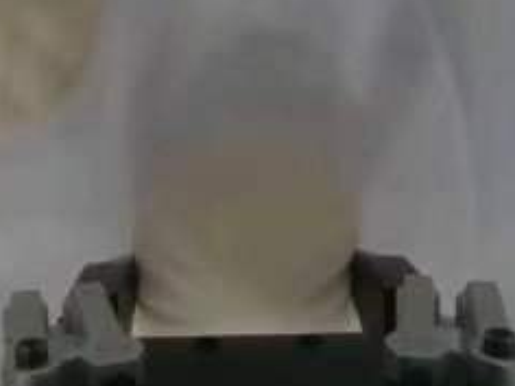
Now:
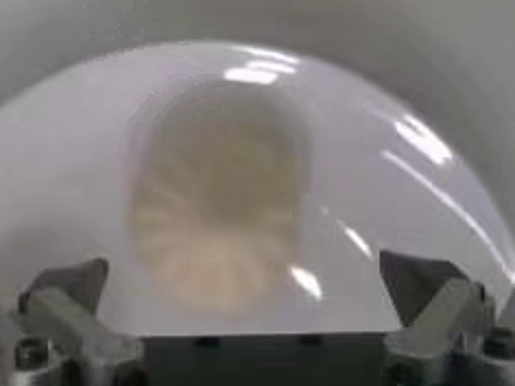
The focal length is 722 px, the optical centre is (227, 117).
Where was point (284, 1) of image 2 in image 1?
out of view
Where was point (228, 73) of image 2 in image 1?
out of view
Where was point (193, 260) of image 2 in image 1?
out of view
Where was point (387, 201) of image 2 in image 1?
out of view
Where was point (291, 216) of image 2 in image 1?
out of view
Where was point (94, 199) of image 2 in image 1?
out of view
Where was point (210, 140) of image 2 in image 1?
out of view
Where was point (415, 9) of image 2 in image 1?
out of view
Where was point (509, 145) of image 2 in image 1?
out of view
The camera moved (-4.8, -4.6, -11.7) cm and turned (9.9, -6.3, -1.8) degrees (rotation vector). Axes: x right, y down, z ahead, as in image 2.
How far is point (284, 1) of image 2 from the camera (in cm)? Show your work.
Match in image 1: out of view, so can't triangulate
Depth by eye ≈ 36.1 cm
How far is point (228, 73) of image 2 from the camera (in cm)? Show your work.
Match in image 1: out of view, so can't triangulate
Depth by eye ≈ 33.3 cm
